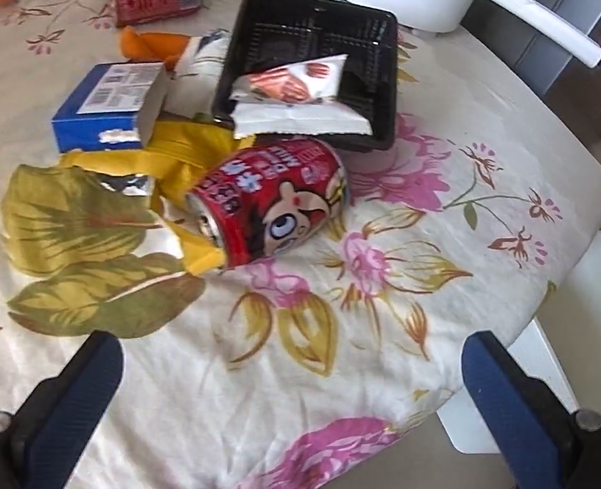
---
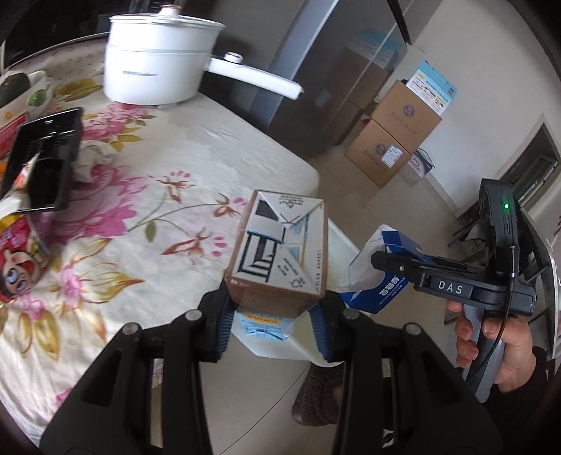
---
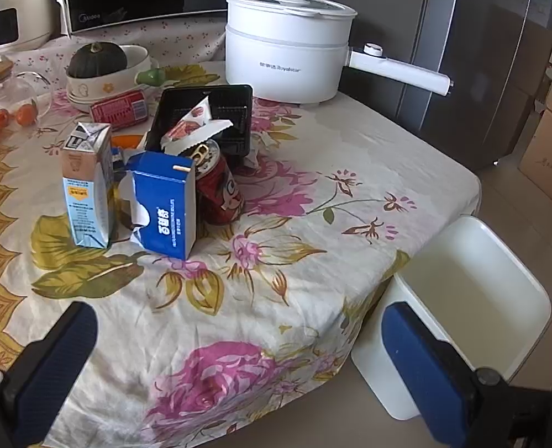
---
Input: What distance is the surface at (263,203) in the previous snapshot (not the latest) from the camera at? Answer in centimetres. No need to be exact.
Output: 10 centimetres
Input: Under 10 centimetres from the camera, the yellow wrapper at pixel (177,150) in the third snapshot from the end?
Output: no
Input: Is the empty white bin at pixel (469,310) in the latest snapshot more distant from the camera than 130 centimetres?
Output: no
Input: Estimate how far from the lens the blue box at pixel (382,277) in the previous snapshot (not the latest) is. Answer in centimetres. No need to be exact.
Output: 20 centimetres
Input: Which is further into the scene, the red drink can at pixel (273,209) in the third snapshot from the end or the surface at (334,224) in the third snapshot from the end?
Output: the surface at (334,224) in the third snapshot from the end
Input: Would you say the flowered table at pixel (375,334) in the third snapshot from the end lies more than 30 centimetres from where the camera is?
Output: no
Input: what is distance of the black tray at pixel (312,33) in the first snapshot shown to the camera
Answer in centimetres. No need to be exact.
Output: 27 centimetres
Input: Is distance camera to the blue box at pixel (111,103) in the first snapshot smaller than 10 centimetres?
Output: no
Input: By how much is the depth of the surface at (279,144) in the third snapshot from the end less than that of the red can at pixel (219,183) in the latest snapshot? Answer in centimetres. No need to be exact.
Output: 8 centimetres
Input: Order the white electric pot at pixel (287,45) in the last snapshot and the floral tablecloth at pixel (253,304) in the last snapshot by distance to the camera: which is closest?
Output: the floral tablecloth
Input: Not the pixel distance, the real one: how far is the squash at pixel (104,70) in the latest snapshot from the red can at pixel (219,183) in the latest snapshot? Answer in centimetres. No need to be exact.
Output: 33 centimetres
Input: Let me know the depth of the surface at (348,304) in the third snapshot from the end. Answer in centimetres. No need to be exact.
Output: 24 centimetres
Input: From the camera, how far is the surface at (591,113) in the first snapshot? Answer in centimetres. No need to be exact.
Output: 73 centimetres
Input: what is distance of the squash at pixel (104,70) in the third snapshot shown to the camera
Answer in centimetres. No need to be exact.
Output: 45 centimetres
